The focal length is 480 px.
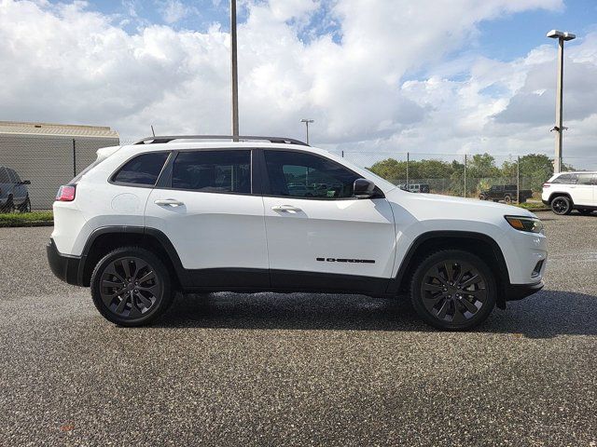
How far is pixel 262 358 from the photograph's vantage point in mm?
3742

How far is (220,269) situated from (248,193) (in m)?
0.77

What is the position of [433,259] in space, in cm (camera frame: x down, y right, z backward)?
(33, 122, -434)

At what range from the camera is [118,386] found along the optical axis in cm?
324

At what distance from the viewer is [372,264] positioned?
14.4ft

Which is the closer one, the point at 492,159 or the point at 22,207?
the point at 22,207

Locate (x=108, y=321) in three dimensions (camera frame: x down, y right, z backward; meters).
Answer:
(0.97, -1.88, -4.74)

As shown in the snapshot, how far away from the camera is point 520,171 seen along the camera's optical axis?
25359 millimetres

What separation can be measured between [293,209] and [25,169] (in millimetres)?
21775

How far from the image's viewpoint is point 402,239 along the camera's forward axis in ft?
14.3

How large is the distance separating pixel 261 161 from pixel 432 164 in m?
20.0

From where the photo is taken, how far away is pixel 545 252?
14.6 feet

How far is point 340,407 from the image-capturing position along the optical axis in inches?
115

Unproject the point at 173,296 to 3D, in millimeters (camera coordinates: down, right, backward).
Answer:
(716, -1217, -4684)

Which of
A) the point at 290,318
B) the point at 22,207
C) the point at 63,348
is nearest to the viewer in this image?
the point at 63,348

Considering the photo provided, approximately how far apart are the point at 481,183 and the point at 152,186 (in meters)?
24.9

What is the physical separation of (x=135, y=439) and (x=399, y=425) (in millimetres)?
1449

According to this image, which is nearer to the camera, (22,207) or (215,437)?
(215,437)

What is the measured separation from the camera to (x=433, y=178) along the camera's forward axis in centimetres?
2370

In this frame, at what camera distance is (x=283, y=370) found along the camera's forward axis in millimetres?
3504

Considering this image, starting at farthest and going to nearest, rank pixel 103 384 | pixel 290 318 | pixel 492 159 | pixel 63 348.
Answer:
pixel 492 159 → pixel 290 318 → pixel 63 348 → pixel 103 384

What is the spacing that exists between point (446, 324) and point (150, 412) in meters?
2.70
